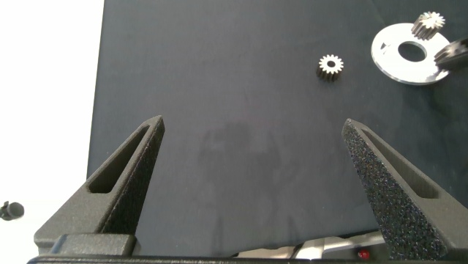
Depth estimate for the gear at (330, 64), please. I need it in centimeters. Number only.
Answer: 43.2
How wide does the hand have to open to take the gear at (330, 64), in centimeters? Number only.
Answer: 4.1
